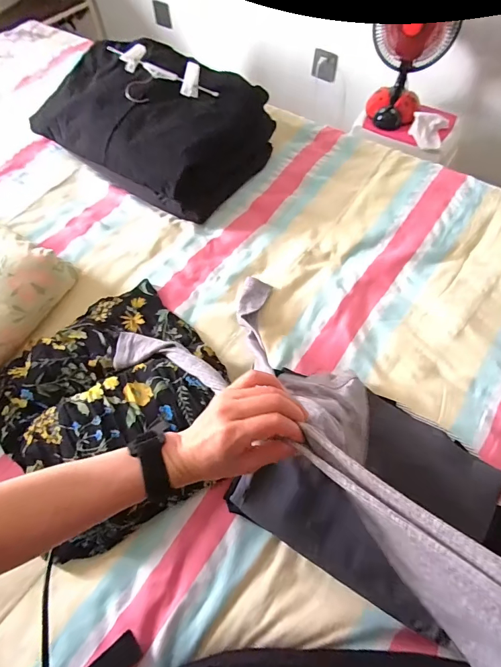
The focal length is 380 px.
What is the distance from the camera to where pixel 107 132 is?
786mm

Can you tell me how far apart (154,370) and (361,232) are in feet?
1.557

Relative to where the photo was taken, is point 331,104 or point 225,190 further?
point 331,104

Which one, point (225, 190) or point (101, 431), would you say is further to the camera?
point (225, 190)

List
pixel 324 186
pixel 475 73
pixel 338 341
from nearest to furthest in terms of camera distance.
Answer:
1. pixel 338 341
2. pixel 324 186
3. pixel 475 73

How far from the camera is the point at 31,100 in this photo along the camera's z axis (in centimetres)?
107.7

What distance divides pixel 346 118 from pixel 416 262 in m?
1.126

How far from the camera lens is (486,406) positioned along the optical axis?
1.895ft

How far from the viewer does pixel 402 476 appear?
528 mm

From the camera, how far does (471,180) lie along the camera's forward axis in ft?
2.597

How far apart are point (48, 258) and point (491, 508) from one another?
2.521 ft

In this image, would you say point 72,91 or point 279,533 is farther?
point 72,91

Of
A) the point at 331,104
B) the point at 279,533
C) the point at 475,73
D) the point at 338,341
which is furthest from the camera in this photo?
the point at 331,104

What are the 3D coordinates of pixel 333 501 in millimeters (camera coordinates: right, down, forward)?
(105, 212, 483)

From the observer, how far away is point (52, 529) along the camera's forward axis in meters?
0.306

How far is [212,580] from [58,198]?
0.821 m

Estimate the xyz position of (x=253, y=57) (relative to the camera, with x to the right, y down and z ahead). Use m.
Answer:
(0.013, -1.183, 1.638)

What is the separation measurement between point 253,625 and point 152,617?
0.402 ft

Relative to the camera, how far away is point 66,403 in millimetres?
543

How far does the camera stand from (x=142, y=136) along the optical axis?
2.524ft

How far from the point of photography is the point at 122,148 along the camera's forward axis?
0.776 metres

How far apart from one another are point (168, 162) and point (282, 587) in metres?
0.743

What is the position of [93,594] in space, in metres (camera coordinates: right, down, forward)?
(-0.199, 0.332, 0.486)
